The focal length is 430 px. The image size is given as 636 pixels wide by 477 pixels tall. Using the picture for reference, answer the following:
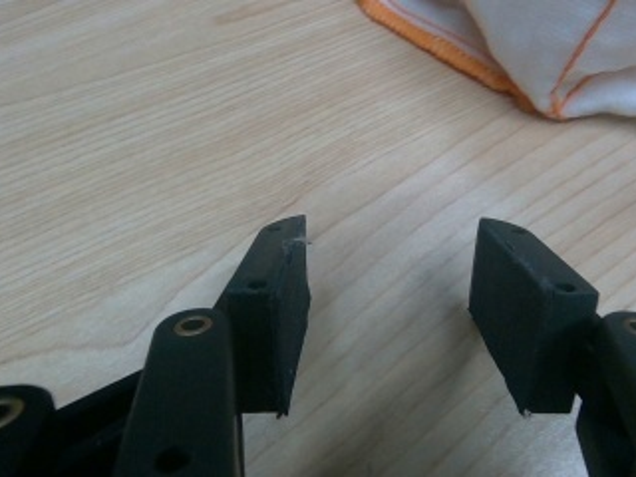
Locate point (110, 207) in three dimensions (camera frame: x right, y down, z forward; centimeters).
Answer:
(-6.2, -0.9, 13.4)

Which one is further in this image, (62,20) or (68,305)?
(62,20)

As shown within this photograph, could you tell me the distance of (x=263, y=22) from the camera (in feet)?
0.567

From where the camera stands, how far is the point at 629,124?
13.4 centimetres

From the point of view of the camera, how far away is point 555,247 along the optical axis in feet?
0.378

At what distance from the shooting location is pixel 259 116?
0.486 ft

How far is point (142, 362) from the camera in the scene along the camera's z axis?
11.0 centimetres

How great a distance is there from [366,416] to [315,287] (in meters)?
0.035

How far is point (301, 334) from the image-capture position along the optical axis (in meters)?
0.103

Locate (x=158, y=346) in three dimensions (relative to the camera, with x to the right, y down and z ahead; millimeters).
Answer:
(-24, 16, 67)

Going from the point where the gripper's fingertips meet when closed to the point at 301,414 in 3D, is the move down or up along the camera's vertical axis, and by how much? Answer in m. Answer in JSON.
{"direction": "down", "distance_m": 0.033}

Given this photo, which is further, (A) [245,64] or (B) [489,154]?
(A) [245,64]

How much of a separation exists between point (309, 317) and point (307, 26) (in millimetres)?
118

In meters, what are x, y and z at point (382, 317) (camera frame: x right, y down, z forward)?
(0.017, 0.020, 0.110)

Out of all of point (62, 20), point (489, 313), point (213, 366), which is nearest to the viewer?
point (213, 366)

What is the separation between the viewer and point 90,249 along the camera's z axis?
0.128 metres

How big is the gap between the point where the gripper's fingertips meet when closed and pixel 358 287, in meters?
0.010

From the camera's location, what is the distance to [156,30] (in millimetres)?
175

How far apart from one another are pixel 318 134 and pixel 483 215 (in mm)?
59

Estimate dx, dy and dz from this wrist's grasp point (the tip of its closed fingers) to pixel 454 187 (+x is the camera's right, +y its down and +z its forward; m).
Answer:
(0.023, -0.023, 0.015)

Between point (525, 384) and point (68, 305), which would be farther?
point (68, 305)

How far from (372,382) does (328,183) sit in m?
0.060

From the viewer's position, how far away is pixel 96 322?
11.7 cm

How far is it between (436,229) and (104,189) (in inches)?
3.99

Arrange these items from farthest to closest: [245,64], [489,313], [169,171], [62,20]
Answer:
[62,20] → [245,64] → [169,171] → [489,313]

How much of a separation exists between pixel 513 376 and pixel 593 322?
0.018 metres

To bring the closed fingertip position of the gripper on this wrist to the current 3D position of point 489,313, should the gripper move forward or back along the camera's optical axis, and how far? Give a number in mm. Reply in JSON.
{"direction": "back", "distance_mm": 28}
